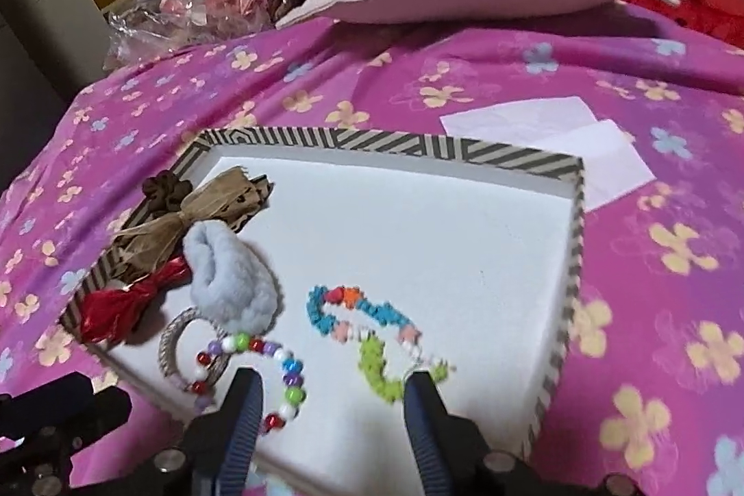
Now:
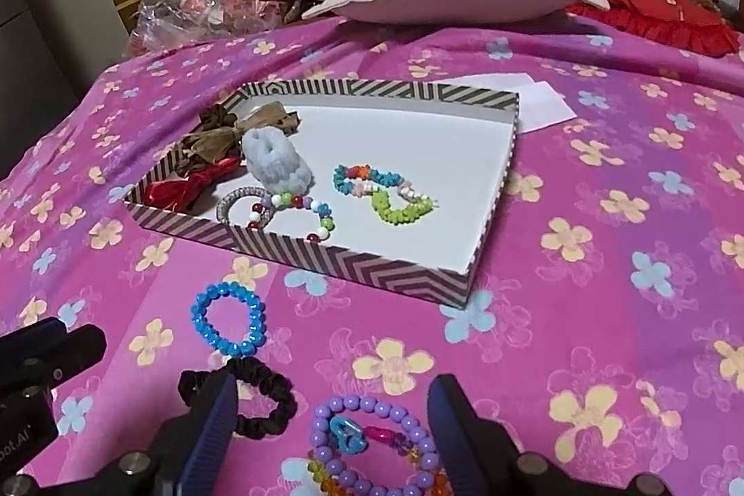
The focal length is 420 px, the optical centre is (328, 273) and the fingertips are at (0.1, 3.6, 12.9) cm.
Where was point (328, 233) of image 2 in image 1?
[295, 411]
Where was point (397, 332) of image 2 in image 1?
out of view
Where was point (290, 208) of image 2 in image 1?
[249, 354]
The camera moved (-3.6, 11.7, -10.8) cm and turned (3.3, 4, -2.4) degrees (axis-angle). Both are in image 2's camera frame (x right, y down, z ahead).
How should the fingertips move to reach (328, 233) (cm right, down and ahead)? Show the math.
Same point in image 1: (295, 411)
Lens distortion: small
Corrected for the turn = (295, 411) rotated by (-3.3, -4, 2.4) degrees = (258, 437)
Disparity in y = 437 - 233 = 204 px
Pixels from centre = 437 - 273 = 164 px
Depth = (focal length * move down - pixels from centre * move ahead) / disparity = (420 * 11.7 - 164 * (-10.8)) / 204 = (4914 - (-1771.2)) / 204 = 6685.2 / 204 = 32.8 cm
Right of the camera = (x - centre x) * depth / focal length = (328 - 328) * 32.8 / 420 = 0.0 cm
Down from the camera = (y - centre y) * depth / focal length = (233 - 273) * 32.8 / 420 = -3.1 cm
Offset = (right, down, depth) - fingertips = (0.0, -3.1, 32.8) - (0.1, 3.6, 12.9) = (-0.1, -6.7, 19.9) cm
Between the fingers? no
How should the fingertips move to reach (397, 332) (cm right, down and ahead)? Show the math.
Same point in image 1: out of view, so can't triangulate
Depth: about 25.9 cm
Right of the camera: about 4.4 cm
Down from the camera: about 3.7 cm
Offset = (right, down, depth) - fingertips = (4.4, 3.7, 25.9) - (0.1, 3.6, 12.9) = (4.3, 0.1, 13.0) cm
Between the fingers? no
